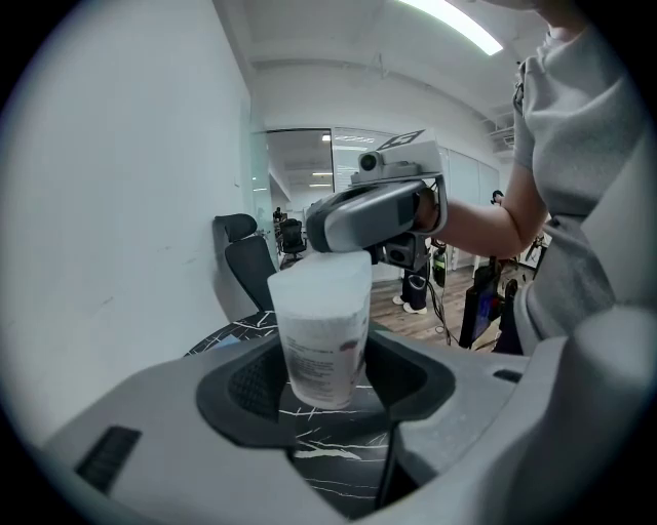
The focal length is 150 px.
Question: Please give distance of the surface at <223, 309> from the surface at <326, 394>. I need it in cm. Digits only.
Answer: 91.5

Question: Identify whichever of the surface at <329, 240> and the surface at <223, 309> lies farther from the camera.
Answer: surface at <223, 309>

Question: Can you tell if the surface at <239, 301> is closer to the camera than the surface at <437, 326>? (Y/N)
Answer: Y

